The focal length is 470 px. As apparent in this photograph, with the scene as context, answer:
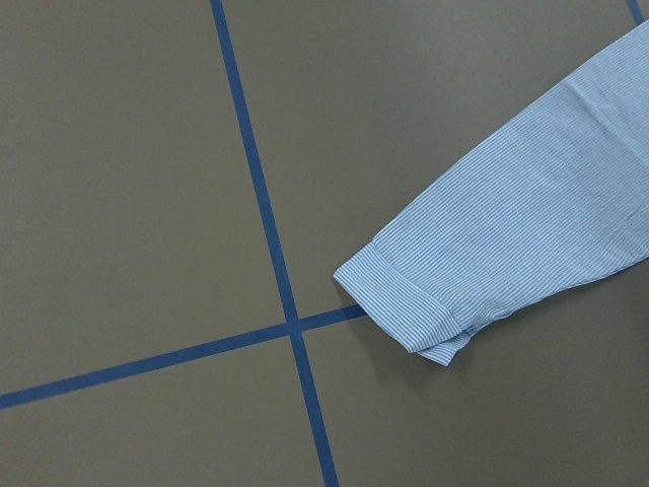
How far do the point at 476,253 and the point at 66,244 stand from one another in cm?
32.7

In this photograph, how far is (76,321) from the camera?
1.168ft

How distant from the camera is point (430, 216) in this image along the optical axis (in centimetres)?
39.2

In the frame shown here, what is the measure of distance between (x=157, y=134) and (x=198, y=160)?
0.04 metres

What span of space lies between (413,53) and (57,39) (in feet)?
1.02

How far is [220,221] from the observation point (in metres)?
0.38

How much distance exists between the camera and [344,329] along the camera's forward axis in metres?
0.37

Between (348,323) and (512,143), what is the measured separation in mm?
214

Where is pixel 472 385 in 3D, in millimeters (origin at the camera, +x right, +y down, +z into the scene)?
(116, 109, 372)

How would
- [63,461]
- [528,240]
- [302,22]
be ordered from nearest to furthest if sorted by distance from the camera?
[63,461], [528,240], [302,22]

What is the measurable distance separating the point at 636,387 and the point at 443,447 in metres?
0.17

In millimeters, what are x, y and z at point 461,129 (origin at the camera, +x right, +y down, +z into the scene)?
(121, -104, 418)

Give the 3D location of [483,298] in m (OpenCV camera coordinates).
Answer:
(0.126, 0.042, 0.375)

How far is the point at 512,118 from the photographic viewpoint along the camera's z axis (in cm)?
42.4

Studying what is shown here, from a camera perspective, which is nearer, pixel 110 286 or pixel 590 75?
pixel 110 286

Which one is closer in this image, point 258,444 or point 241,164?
point 258,444

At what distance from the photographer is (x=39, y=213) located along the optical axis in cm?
37.0

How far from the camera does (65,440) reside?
0.34 meters

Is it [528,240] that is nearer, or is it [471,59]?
[528,240]

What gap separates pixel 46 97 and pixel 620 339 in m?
0.52

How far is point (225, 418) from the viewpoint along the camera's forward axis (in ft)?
1.15

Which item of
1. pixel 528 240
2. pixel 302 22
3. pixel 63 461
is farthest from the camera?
pixel 302 22

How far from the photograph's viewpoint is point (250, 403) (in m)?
0.35
